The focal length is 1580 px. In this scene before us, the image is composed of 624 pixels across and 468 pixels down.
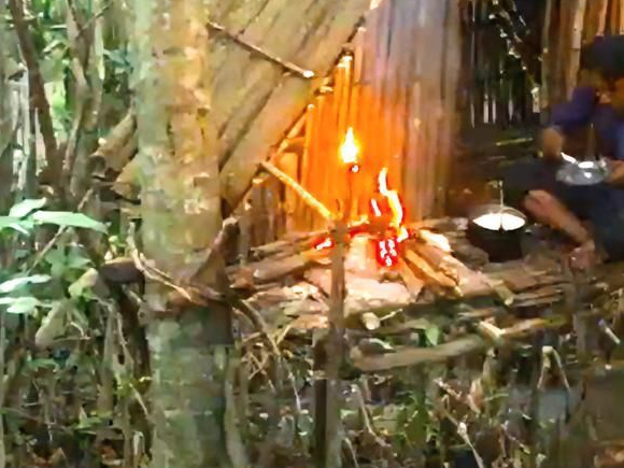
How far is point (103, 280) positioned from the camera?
4220 mm

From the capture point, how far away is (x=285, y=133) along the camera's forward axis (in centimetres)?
422

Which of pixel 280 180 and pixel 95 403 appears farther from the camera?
pixel 95 403

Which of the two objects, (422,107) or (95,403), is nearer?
(422,107)

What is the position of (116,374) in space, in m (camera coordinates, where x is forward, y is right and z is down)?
(6.01, -0.73, 0.53)

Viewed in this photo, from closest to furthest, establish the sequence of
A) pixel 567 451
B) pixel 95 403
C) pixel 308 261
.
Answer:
pixel 308 261, pixel 567 451, pixel 95 403

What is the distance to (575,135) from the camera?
15.2ft

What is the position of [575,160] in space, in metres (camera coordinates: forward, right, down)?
(4.47, 0.75, -0.21)

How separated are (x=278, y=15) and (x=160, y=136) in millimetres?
850

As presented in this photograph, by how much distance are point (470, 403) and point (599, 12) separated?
162 cm

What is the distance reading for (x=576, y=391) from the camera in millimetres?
5451

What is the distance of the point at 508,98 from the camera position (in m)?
5.33

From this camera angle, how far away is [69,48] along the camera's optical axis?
559cm

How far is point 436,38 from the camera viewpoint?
15.6 ft

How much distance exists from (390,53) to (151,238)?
1.02 metres

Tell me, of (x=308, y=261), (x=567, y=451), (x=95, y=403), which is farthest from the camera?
(x=95, y=403)

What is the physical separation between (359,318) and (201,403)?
1.56 feet

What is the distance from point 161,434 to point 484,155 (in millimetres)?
1616

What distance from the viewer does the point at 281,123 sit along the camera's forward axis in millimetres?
4244

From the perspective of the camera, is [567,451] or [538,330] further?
[567,451]

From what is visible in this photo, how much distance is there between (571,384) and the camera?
5665mm

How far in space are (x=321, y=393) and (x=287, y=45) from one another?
100cm

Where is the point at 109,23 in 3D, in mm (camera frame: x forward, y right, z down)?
(5934, -751, -786)
